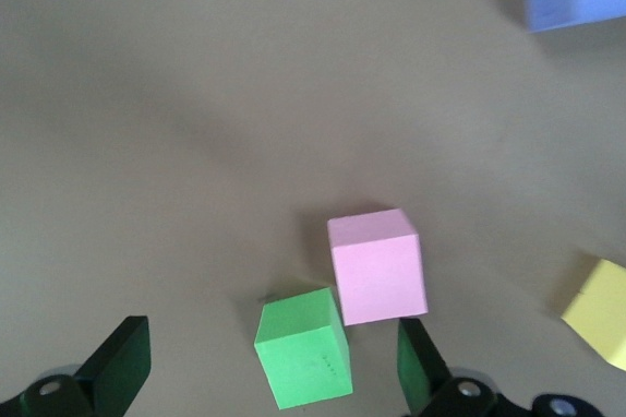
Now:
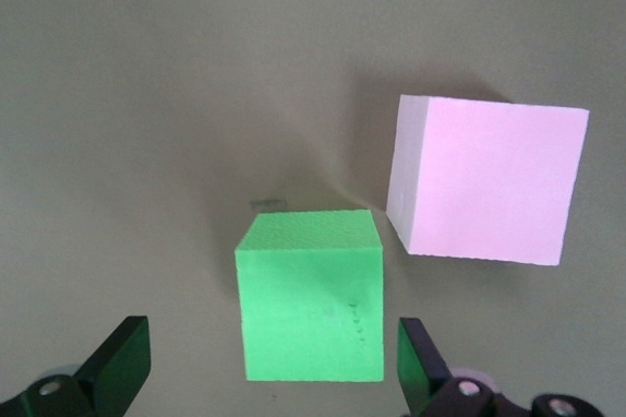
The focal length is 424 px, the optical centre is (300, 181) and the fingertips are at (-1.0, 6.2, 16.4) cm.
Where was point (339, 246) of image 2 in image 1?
[309, 328]
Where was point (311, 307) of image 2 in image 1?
[303, 363]
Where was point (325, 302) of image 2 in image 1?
[309, 359]
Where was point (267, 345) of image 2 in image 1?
[285, 389]
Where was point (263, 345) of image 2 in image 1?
[282, 389]
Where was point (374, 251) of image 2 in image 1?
[328, 328]
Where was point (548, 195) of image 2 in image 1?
[409, 280]
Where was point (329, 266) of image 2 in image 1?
[306, 341]
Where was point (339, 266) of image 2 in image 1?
[311, 340]
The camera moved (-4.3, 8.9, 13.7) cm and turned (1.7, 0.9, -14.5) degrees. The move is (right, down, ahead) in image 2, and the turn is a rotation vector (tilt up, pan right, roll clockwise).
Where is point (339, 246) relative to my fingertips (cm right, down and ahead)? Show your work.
Match in image 1: (309, 328)
Lens distortion: small
With the camera's turn undone = (309, 328) rotated by (-1.7, -0.9, 14.5) degrees = (263, 339)
Shift in y = 339 − 246 = 93 px
Pixels from centre = 339 − 181 = 158 px
Depth = (focal length × move down − pixels from centre × move ahead) ÷ shift = (424 × 8.9 − 158 × 13.7) ÷ 93 = (3773.6 − 2164.6) ÷ 93 = 1609 ÷ 93 = 17.3 cm
Right of the camera = (x − centre x) × depth ÷ focal length = (339 − 300) × 17.3 ÷ 424 = 1.6 cm
Down from the camera = (y − centre y) × depth ÷ focal length = (246 − 181) × 17.3 ÷ 424 = 2.7 cm
Offset = (right, down, depth) − fingertips = (1.6, 2.7, 17.3) − (-1.0, 6.2, 16.4) = (2.6, -3.5, 0.9) cm
Between the fingers? no
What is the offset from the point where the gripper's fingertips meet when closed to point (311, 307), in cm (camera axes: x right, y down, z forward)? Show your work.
Match in image 1: (303, 363)
Lens distortion: small
With the camera's turn undone = (303, 363) rotated by (-1.7, -0.9, 14.5) degrees = (248, 372)
Shift in y = 372 − 307 = 65 px
Pixels from centre = 372 − 181 = 191 px
Depth = (focal length × move down − pixels from centre × move ahead) ÷ shift = (424 × 8.9 − 191 × 13.7) ÷ 65 = (3773.6 − 2616.7) ÷ 65 = 1156.9 ÷ 65 = 17.8 cm
Right of the camera = (x − centre x) × depth ÷ focal length = (311 − 300) × 17.8 ÷ 424 = 0.5 cm
Down from the camera = (y − centre y) × depth ÷ focal length = (307 − 181) × 17.8 ÷ 424 = 5.3 cm
Offset = (right, down, depth) − fingertips = (0.5, 5.3, 17.8) − (-1.0, 6.2, 16.4) = (1.5, -0.9, 1.4) cm
Between the fingers? maybe
